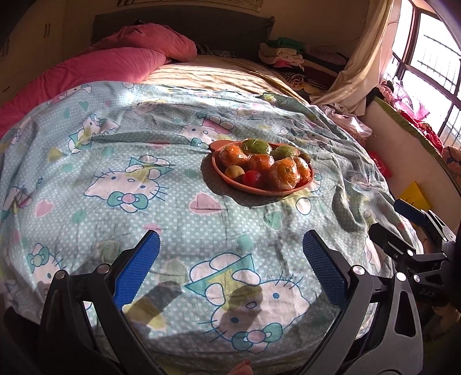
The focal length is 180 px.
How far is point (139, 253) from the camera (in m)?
0.082
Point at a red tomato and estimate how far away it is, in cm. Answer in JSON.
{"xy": [252, 178], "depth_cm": 21.9}
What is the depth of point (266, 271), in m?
0.165
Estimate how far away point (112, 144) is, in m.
0.242
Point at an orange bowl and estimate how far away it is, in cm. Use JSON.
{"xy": [215, 147], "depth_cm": 28.0}
